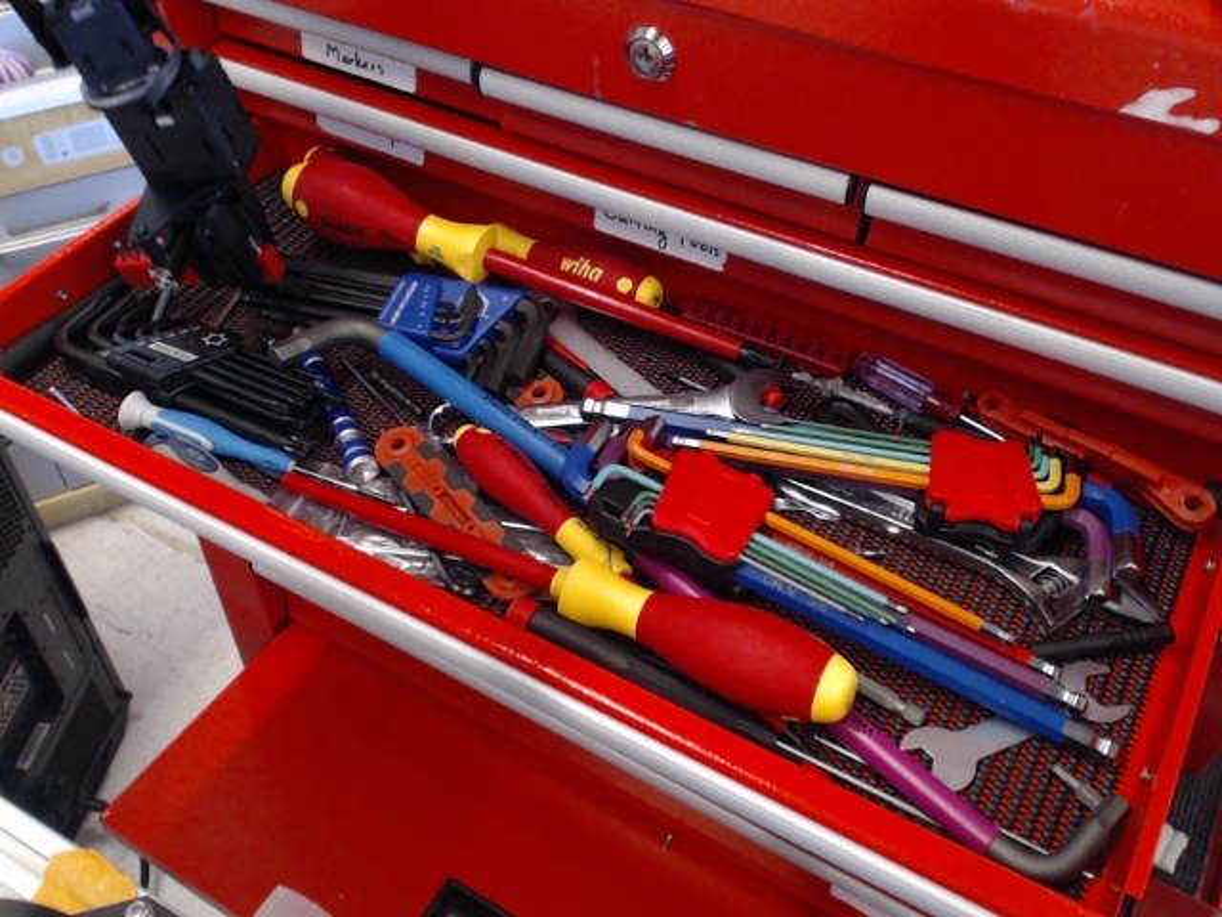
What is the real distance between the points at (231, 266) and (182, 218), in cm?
3.1
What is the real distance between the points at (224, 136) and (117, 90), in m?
0.04
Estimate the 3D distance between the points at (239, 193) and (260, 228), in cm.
2.0
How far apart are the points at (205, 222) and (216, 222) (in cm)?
0.7
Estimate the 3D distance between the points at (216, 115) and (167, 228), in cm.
6.1
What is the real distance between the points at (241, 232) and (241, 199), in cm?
2.0
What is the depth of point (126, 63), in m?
0.46
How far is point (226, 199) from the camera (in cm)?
53.4
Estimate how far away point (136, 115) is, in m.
0.47
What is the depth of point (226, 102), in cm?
48.1
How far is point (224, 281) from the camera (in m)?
0.54
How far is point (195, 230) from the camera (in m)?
0.51
